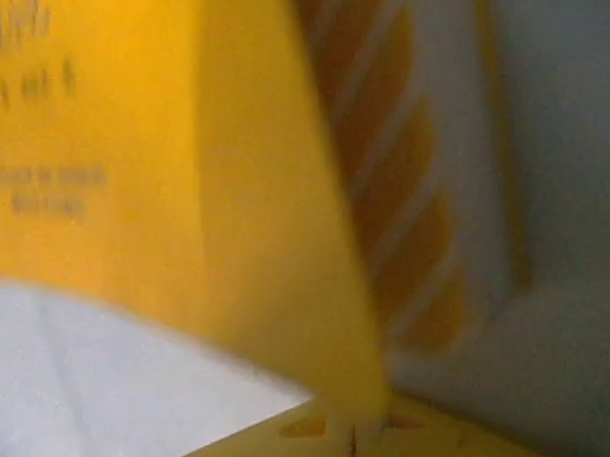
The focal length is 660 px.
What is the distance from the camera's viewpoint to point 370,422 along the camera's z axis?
8.1cm

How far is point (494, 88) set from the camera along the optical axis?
70mm

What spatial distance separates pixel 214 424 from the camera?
116 mm

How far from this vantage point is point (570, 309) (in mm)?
73

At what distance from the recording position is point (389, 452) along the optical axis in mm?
74

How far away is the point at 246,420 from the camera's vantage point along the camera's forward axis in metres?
0.111

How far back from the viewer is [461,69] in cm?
6.9

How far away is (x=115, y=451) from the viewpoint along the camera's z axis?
0.140 m

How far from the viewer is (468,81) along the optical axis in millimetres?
69
